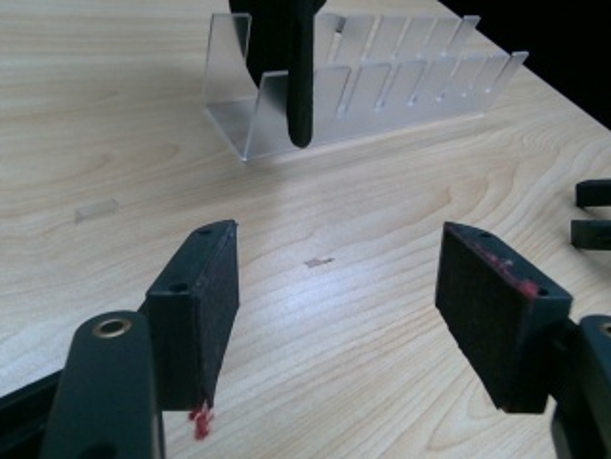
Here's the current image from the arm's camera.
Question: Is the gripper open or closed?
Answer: Open

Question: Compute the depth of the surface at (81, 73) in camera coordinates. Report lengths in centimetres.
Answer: 28.9

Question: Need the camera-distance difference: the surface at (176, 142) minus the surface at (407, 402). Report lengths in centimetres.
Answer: 6.5

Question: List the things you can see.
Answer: Gripper jaws, clear slotted rack, black object, wood-grain table

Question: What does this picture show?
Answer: A robot gripper's two dark jaws are held over a light wood-grain table, with a clear slotted plastic rack holding a black object behind them.

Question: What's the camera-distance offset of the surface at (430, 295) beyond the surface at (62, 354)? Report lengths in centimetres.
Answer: 8.0

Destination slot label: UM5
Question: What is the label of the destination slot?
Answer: UM5

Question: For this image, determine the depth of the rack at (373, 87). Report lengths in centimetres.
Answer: 29.4

